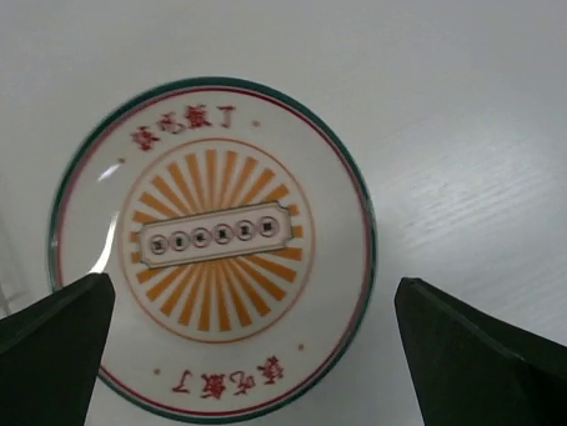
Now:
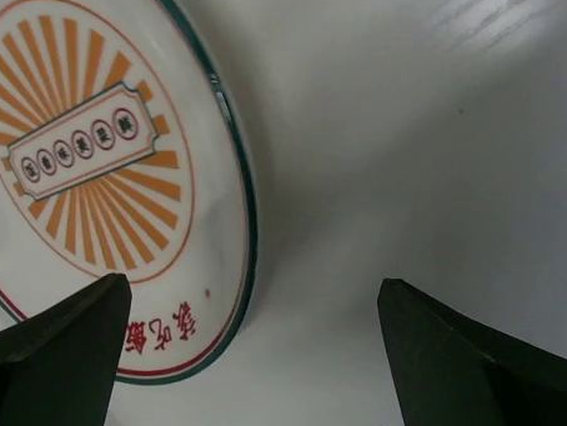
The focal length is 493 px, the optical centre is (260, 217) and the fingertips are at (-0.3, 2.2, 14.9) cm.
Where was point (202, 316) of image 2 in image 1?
[292, 365]
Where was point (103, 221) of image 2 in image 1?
[213, 291]
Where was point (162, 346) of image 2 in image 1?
[244, 392]
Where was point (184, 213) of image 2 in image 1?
[293, 291]
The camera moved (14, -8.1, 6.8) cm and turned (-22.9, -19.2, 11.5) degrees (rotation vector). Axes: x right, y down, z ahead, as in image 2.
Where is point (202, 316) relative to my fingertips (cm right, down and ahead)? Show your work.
In image 1: (292, 365)
Lens distortion: small
Without the rotation = (292, 365) rotated by (22.9, 19.2, -11.5) degrees = (476, 139)
Shift in x = 476 − 202 = 274 px
Pixels from centre = 476 − 260 = 216 px
Depth = (focal length × move right − pixels from centre × move ahead) / shift = (493 × 14 − 216 × 6.8) / 274 = (6902 − 1468.8) / 274 = 5433.2 / 274 = 19.8 cm
Right of the camera = (x − centre x) × depth / focal length = (202 − 260) × 19.8 / 493 = -2.3 cm
Down from the camera = (y − centre y) × depth / focal length = (316 − 217) × 19.8 / 493 = 4.0 cm
From the fingertips = (right, down, depth) − fingertips = (-2.3, 4.0, 19.8) − (-0.3, 2.2, 14.9) = (-2.0, 1.8, 4.9) cm
Is that point where the fingertips would close? no
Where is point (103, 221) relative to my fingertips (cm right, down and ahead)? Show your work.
In image 1: (213, 291)
Lens distortion: small
Without the rotation = (213, 291) rotated by (22.9, 19.2, -11.5) degrees = (378, 80)
Shift in x = 378 − 103 = 275 px
Pixels from centre = 378 − 260 = 118 px
Depth = (focal length × move right − pixels from centre × move ahead) / shift = (493 × 14 − 118 × 6.8) / 275 = (6902 − 802.4) / 275 = 6099.6 / 275 = 22.2 cm
Right of the camera = (x − centre x) × depth / focal length = (103 − 260) × 22.2 / 493 = -7.1 cm
Down from the camera = (y − centre y) × depth / focal length = (221 − 217) × 22.2 / 493 = 0.2 cm
From the fingertips = (right, down, depth) − fingertips = (-7.1, 0.2, 22.2) − (-0.3, 2.2, 14.9) = (-6.8, -2.0, 7.3) cm
Is that point where the fingertips would close? no
